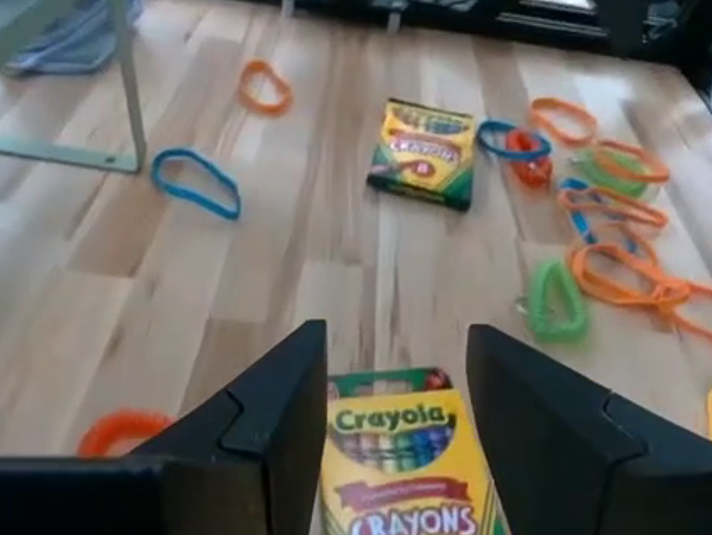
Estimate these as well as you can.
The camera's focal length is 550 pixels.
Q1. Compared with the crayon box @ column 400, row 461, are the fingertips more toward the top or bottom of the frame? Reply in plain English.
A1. The fingertips are nearer the top of the frame than the crayon box @ column 400, row 461.

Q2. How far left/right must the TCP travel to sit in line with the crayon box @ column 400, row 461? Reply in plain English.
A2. Measured sideways from the fingers, the position of the crayon box @ column 400, row 461 is 12 mm to the right.

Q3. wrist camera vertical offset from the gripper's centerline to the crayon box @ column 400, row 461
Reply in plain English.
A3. In the wrist camera image, the vertical offset of the crayon box @ column 400, row 461 from the gripper's pointing line is 109 mm down.

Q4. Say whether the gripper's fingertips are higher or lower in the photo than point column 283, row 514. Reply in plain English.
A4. The gripper's fingertips are higher in the photo.

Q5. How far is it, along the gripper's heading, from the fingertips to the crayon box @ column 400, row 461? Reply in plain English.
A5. In the gripper's forward direction, the gap from the tips to the crayon box @ column 400, row 461 measures 99 mm.

